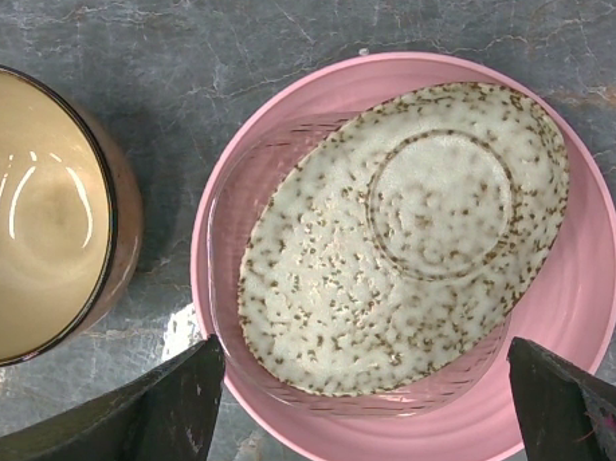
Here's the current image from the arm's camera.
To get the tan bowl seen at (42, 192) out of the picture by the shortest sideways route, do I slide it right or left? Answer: left
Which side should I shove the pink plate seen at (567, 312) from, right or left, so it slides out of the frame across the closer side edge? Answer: left
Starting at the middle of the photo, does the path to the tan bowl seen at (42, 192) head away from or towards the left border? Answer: towards
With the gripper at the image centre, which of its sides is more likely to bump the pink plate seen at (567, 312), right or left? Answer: right
